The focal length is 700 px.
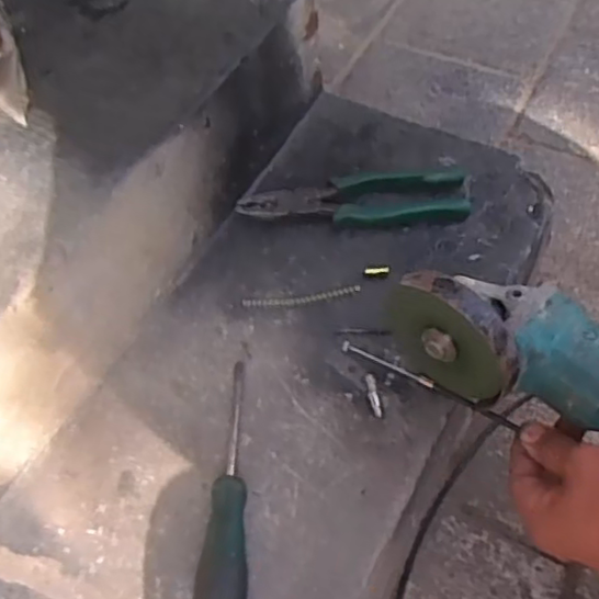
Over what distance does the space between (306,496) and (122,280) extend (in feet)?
0.704

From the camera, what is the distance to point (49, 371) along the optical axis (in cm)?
50.7

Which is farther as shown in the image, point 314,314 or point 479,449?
point 479,449

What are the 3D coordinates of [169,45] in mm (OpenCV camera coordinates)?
(-107, -209, 578)

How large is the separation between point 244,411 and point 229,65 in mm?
279

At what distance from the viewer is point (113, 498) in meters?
0.508

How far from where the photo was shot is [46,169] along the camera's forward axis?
505 millimetres

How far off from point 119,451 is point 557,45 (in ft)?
2.821

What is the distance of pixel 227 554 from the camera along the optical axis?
0.454 metres

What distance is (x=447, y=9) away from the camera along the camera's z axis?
1083 mm

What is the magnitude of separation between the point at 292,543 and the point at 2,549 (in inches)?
7.98

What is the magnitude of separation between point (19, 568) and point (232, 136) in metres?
0.370

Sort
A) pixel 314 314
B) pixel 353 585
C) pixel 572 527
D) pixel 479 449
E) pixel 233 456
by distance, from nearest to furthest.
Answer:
pixel 572 527 → pixel 353 585 → pixel 233 456 → pixel 314 314 → pixel 479 449

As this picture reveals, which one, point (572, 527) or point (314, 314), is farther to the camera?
point (314, 314)

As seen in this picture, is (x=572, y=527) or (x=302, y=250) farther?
(x=302, y=250)

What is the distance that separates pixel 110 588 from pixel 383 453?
0.209 metres

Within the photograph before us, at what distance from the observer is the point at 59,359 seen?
20.13 inches

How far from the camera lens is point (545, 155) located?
907 mm

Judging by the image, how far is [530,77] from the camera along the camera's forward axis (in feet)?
3.241

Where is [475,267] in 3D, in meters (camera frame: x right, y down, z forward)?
(0.152, -0.028, 0.604)

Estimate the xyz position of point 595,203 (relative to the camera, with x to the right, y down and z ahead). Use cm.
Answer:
(35.9, -11.7, 85.1)

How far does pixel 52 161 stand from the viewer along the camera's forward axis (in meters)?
0.509

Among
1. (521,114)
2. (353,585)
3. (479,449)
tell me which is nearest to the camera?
(353,585)
